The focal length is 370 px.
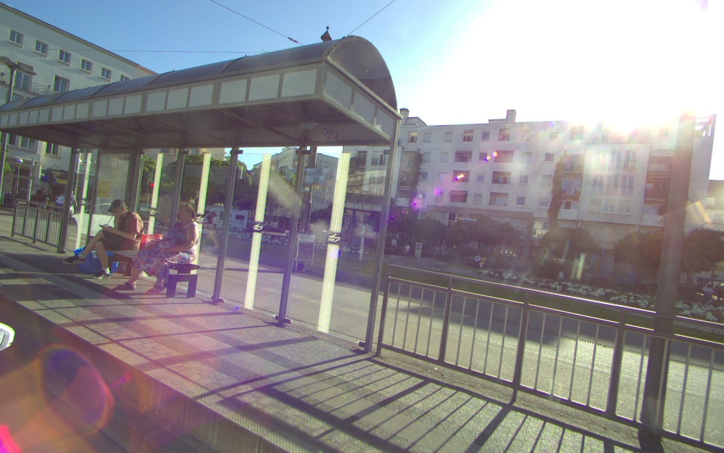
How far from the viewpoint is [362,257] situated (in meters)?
21.3

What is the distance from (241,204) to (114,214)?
42.4 m

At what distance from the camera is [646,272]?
143 ft

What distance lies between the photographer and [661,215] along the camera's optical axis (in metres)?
44.4

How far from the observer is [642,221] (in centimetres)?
4183

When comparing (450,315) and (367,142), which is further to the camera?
(450,315)

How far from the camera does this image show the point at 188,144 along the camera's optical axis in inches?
239

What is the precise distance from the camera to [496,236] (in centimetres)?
4303

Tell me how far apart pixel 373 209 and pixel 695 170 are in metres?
32.0

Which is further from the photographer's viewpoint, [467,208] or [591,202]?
[467,208]

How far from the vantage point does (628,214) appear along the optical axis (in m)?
42.4

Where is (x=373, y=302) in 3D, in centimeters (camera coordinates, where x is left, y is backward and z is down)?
(-22, -854, 145)

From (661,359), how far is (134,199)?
1018 cm

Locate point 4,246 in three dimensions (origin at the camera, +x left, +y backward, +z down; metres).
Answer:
(7.62, -7.89, 0.20)

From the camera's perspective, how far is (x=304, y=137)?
185 inches

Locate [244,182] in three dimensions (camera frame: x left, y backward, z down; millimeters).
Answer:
(15081, -47187, -6534)

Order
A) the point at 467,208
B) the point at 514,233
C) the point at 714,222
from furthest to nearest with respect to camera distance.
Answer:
the point at 714,222 > the point at 467,208 > the point at 514,233

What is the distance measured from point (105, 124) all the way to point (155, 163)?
4.37 feet

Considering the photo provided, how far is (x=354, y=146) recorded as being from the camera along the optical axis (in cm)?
434

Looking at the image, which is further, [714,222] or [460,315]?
[714,222]

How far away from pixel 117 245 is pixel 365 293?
596 centimetres

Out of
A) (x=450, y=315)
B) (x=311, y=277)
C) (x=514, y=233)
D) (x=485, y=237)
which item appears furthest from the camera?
(x=514, y=233)

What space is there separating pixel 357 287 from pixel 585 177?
43.8 m
